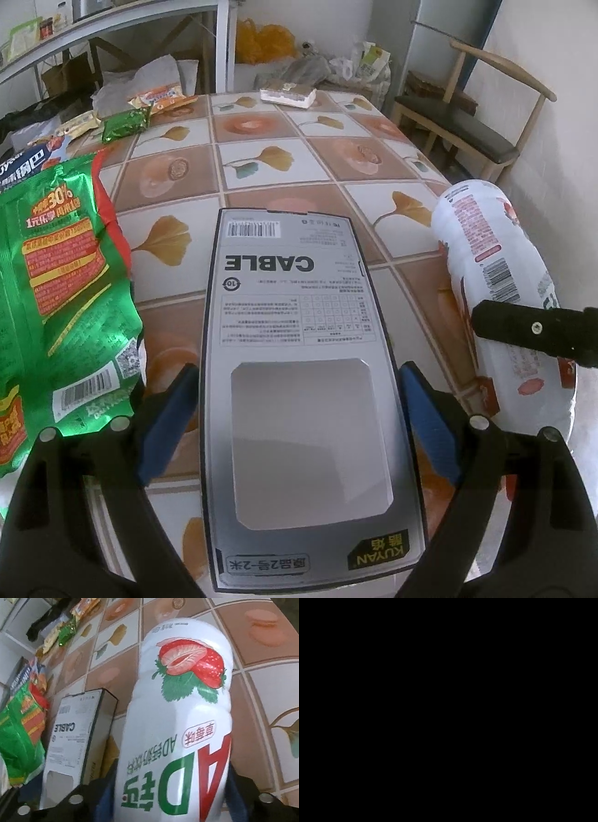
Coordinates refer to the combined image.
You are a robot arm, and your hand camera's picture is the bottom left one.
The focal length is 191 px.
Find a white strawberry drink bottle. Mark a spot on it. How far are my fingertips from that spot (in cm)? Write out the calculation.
Where the fingertips would meet: pixel (170, 767), depth ≈ 12.9 cm
White strawberry drink bottle: pixel (180, 733), depth ≈ 8.4 cm
Ahead = object depth - fingertip depth = 8.4 - 12.9 = -4.5 cm
Right of the fingertips ≈ 0.4 cm
Down from the fingertips ≈ -2.8 cm
Total distance = √(ahead² + right² + down²) = √((-4.5)² + 0.4² + (-2.8)²) = 5.3 cm
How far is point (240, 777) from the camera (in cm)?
9.2
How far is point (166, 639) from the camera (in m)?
0.106
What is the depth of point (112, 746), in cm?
17.9
